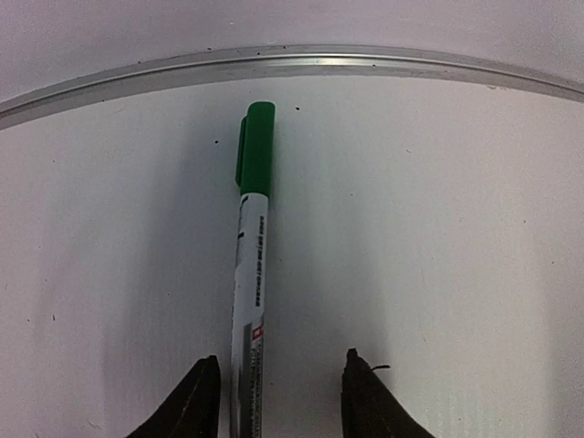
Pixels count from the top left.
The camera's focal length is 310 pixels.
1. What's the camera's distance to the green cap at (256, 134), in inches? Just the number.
5
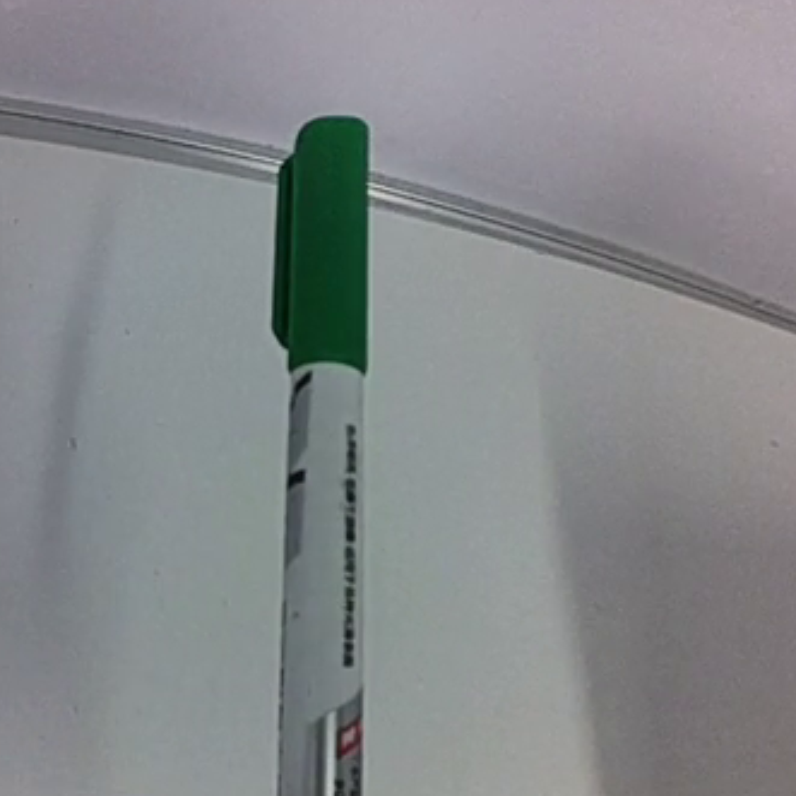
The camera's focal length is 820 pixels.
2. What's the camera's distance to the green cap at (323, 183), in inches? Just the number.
4
